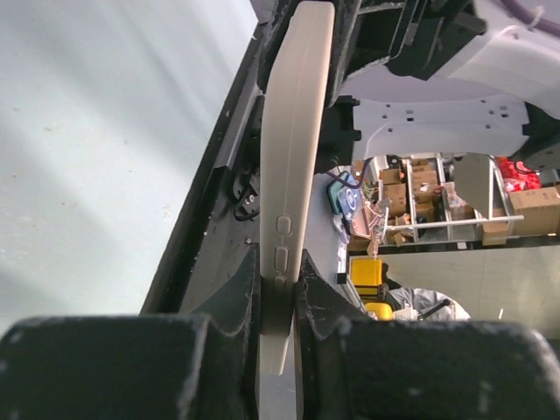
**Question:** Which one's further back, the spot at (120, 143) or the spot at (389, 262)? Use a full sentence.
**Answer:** Ranking the spot at (120, 143) and the spot at (389, 262) by depth, the farther comes out as the spot at (389, 262).

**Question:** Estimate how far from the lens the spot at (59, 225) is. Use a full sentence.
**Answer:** The spot at (59, 225) lies at roughly 22.7 cm from the camera.

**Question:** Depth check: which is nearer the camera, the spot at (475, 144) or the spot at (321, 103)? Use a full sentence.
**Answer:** Between the spot at (475, 144) and the spot at (321, 103), the one more in the foreground is the spot at (321, 103).

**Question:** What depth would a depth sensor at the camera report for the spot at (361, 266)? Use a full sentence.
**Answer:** Looking through the camera, the spot at (361, 266) is about 380.6 cm away.

